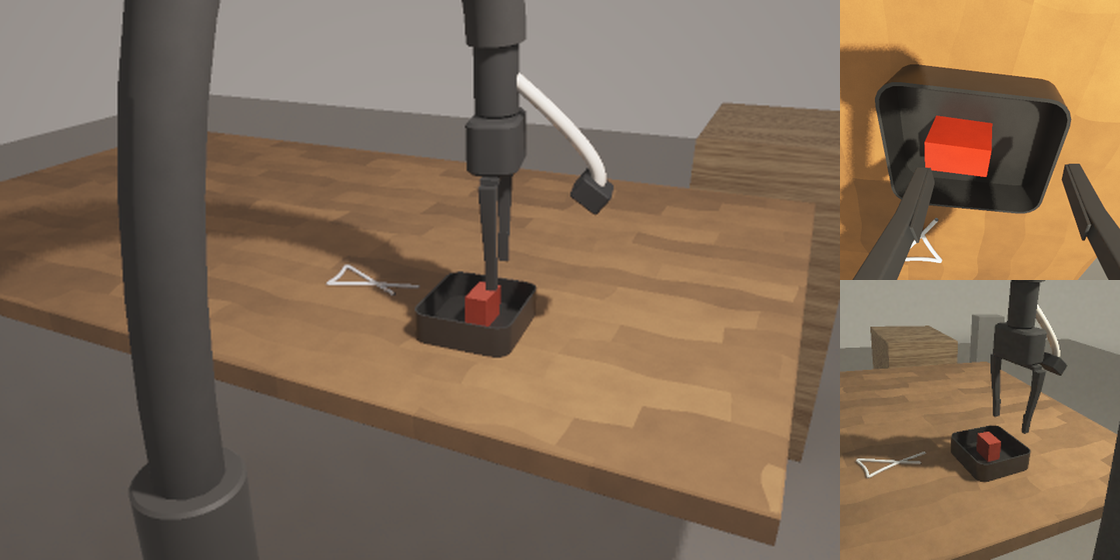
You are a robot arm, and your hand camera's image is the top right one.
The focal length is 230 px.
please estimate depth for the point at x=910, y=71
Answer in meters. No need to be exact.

0.15m

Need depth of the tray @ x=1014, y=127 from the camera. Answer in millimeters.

187mm

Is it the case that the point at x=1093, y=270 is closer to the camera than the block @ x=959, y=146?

no

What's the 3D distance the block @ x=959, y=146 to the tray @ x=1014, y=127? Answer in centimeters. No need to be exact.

5cm

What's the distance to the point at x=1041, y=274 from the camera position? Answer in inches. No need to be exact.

13in

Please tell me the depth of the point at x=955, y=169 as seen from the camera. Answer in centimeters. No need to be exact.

17cm

